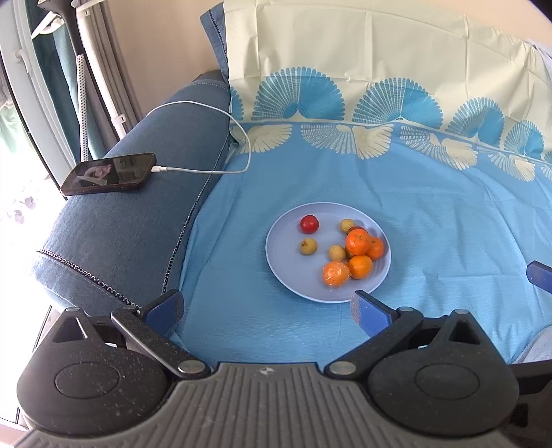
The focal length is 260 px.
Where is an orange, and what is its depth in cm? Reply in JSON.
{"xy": [359, 265], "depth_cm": 34.9}
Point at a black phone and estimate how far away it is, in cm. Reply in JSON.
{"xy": [123, 173], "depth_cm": 32.1}
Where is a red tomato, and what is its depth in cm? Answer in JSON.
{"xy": [309, 224], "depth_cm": 41.9}
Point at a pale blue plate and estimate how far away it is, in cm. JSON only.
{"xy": [297, 271], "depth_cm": 37.9}
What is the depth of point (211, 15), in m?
0.53
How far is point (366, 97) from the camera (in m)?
0.60
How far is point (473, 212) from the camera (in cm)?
42.5
